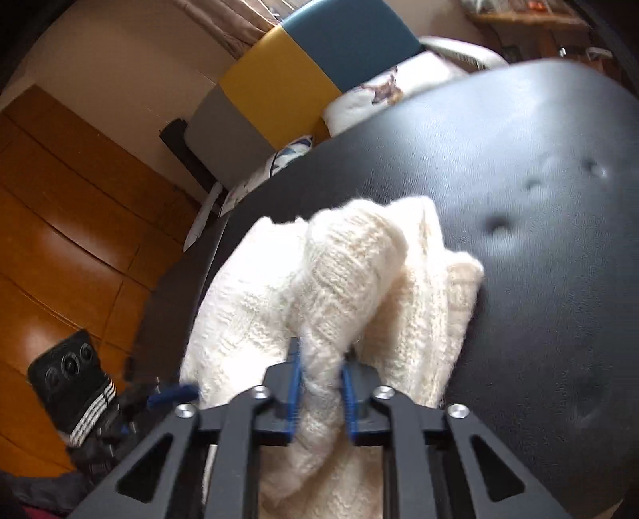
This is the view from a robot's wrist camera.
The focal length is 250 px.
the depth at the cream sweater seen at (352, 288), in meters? The cream sweater seen at (352, 288) lies at roughly 0.115 meters from the camera.
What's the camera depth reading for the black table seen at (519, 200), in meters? The depth of the black table seen at (519, 200) is 0.188 meters.
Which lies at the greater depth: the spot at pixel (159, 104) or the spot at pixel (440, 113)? As for the spot at pixel (159, 104) and the spot at pixel (440, 113), the farther away is the spot at pixel (159, 104).
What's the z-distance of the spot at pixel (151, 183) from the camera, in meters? From where the picture was taken, the spot at pixel (151, 183) is about 1.293 meters away.
